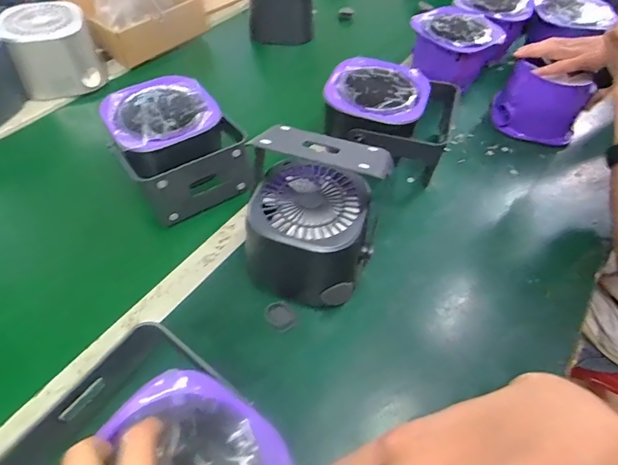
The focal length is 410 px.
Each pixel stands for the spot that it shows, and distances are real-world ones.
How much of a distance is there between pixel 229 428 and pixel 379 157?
291mm

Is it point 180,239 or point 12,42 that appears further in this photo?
point 180,239

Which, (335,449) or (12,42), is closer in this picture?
(335,449)

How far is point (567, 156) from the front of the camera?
0.644 meters

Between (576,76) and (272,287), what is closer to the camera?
(272,287)

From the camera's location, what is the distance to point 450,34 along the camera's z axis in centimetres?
68.4

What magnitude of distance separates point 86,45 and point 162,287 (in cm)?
47.9

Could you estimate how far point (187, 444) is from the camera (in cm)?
29.7

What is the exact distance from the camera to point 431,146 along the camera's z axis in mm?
547

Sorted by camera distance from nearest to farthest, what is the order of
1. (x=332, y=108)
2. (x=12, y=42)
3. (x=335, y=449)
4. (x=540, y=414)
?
(x=540, y=414)
(x=335, y=449)
(x=332, y=108)
(x=12, y=42)

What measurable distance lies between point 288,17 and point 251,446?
2.543ft

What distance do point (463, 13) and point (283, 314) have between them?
2.079ft

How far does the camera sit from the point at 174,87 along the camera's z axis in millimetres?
577

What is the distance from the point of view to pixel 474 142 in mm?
665

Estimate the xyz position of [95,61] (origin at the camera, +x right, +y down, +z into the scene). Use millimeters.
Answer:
(-371, -296, 709)

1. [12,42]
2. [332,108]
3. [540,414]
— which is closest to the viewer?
[540,414]

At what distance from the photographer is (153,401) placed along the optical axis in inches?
12.54

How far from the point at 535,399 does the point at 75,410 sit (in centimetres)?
35.2

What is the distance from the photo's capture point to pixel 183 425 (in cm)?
30.8

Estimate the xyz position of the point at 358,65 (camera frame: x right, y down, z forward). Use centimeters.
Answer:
(7.4, -24.9, 61.0)

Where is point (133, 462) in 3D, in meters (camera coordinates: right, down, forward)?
(-0.103, 0.134, 0.239)

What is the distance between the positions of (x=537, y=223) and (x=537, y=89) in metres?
0.212

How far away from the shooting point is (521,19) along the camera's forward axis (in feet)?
2.421
